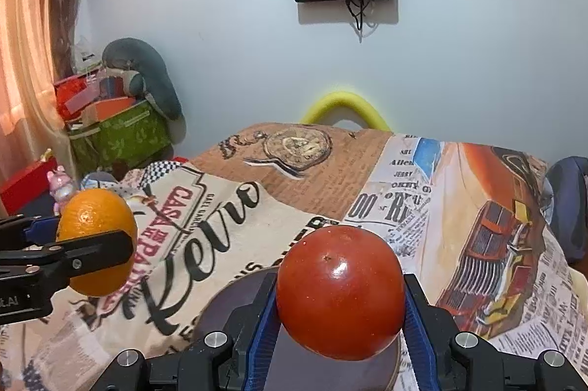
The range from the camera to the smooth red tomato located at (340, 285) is 0.09 m.
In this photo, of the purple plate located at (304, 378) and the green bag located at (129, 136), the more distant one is the green bag.
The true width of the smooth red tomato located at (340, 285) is 0.04 m.
